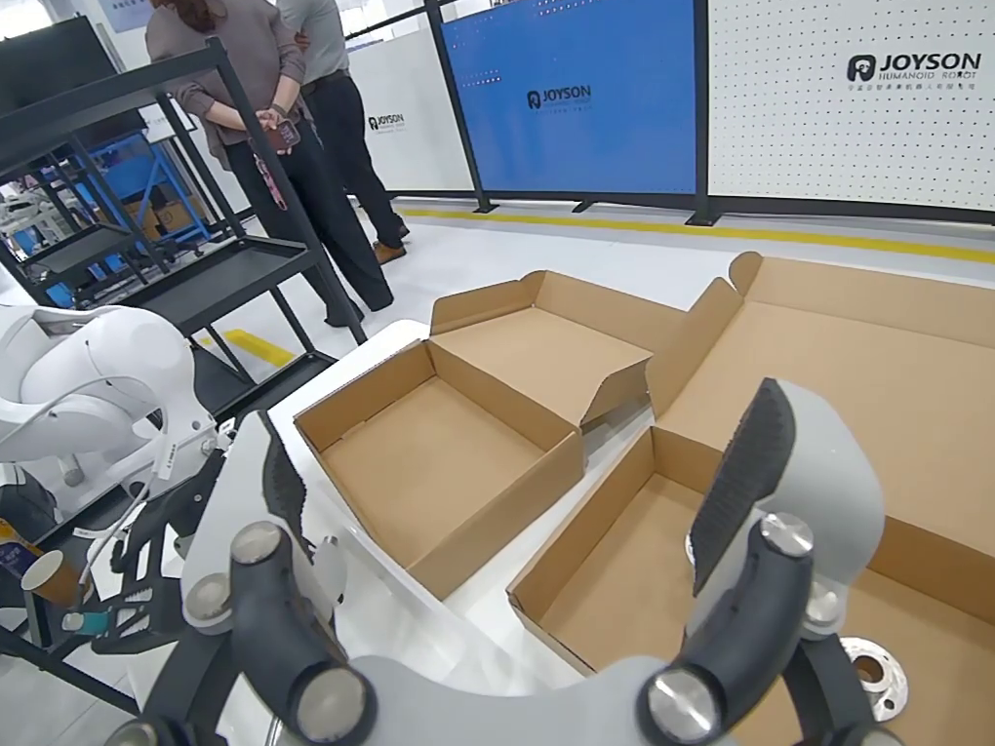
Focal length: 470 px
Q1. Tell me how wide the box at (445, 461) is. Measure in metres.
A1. 0.219 m wide.

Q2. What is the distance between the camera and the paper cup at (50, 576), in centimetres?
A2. Depth: 65.7 cm.

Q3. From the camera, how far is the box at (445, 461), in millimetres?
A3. It's 554 mm away.

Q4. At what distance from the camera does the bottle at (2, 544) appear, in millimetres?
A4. I'd estimate 660 mm.

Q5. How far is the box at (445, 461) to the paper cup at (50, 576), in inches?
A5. Close to 25.1 in.

